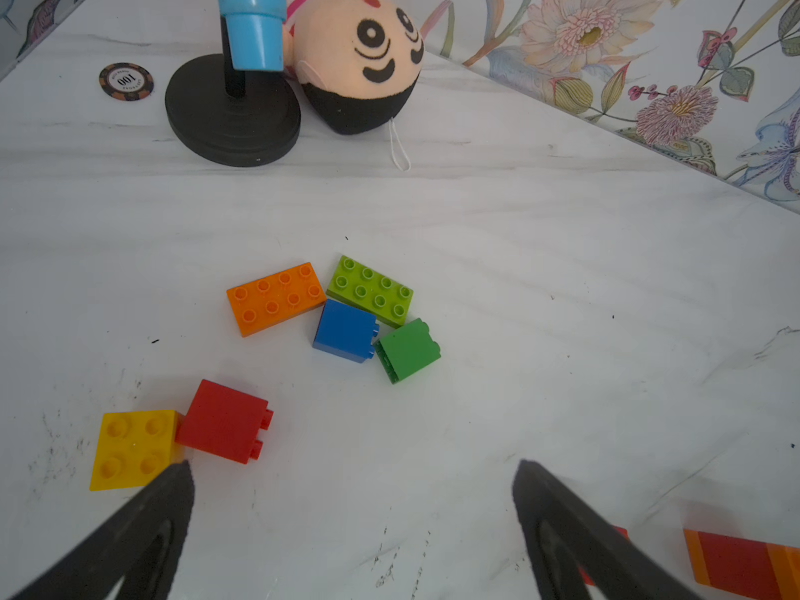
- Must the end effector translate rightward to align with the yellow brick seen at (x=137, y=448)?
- nope
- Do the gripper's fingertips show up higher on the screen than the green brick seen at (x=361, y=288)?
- nope
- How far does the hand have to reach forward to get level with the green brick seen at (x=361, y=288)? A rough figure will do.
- ~16 cm
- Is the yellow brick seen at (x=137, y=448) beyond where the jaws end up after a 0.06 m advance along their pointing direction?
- nope
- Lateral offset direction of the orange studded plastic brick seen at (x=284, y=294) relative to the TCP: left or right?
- left
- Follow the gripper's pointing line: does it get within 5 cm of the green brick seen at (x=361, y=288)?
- yep
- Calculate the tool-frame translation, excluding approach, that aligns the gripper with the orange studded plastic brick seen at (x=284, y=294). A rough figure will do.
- 5 cm left, 2 cm down
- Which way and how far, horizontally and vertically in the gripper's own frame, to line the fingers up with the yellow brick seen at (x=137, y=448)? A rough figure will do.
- 10 cm left, 5 cm down
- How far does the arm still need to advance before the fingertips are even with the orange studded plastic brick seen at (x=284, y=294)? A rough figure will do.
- ~15 cm
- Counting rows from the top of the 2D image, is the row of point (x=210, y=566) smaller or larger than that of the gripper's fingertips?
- larger
